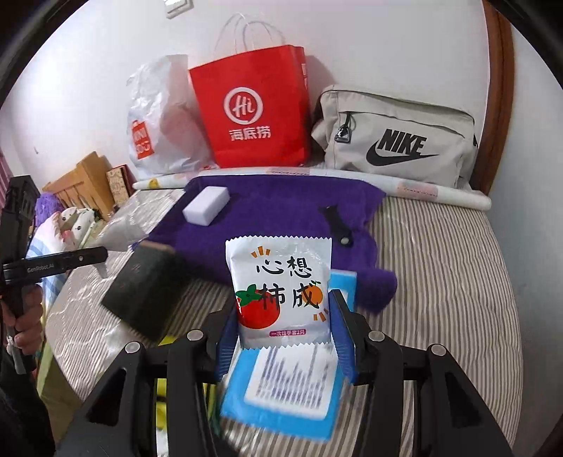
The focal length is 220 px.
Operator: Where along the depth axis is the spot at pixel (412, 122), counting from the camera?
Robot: 30.6 centimetres
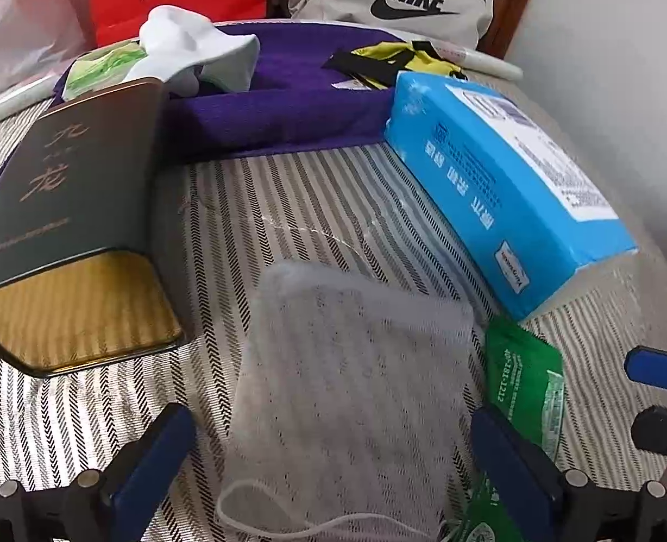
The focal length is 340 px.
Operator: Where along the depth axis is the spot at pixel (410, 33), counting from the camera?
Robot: 36.3 centimetres
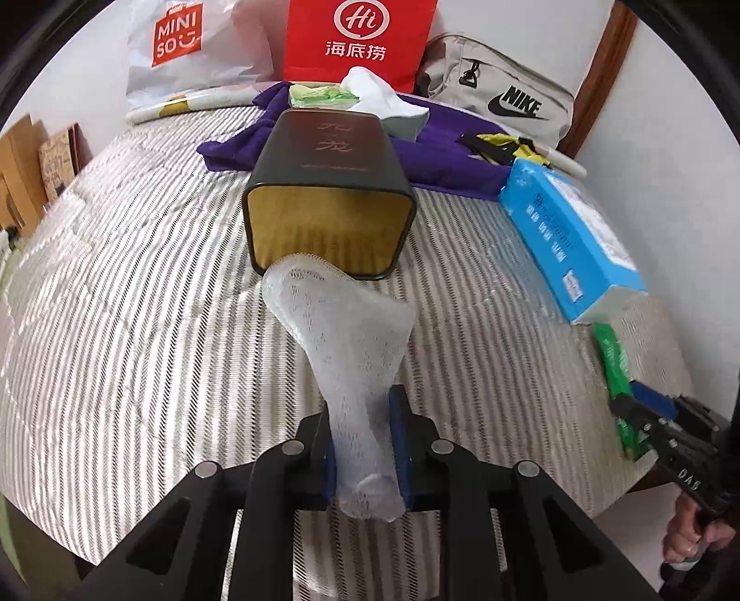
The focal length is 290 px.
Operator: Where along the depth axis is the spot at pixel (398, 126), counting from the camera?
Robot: 21.3 centimetres
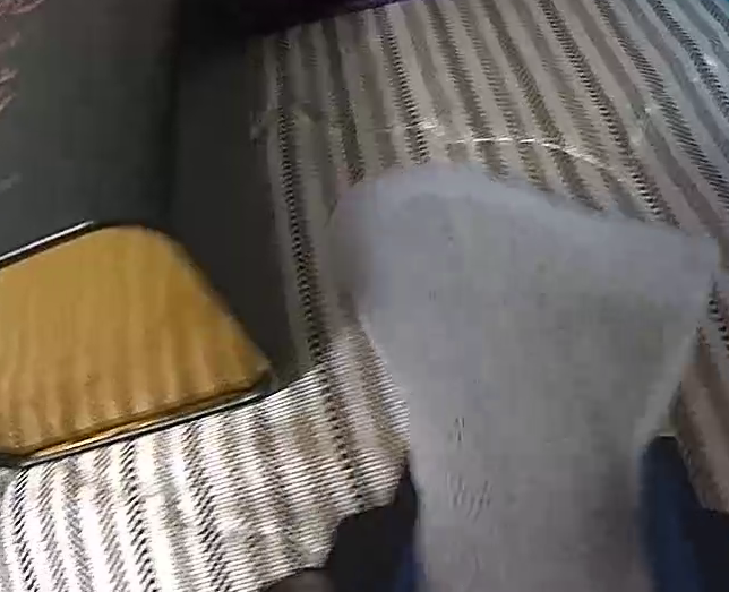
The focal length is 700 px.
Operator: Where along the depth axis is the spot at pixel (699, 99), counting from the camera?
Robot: 15.8 centimetres
